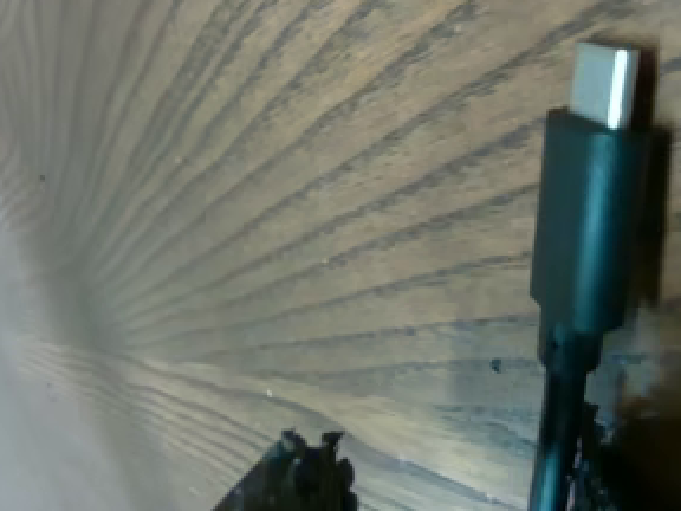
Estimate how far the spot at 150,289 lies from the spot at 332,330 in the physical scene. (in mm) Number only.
110
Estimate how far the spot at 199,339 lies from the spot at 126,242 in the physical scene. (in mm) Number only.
47
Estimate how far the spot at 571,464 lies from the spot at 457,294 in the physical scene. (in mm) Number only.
30
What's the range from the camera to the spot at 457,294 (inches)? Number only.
4.3
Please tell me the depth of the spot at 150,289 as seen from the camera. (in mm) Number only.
242
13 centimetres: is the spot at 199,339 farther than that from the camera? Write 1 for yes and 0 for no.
1
